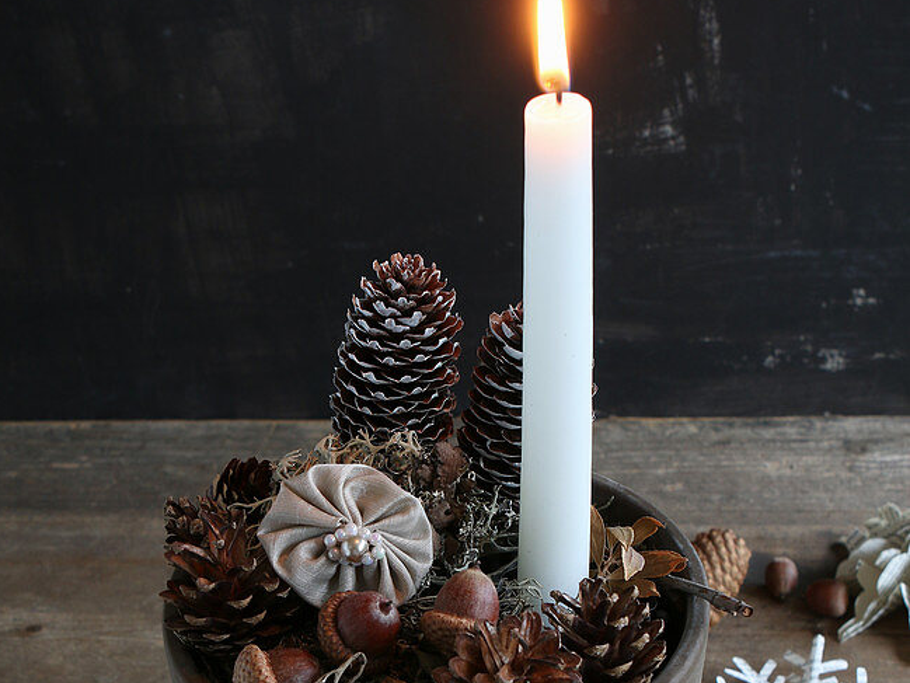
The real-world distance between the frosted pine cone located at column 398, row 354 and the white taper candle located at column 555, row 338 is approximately 4 inches.
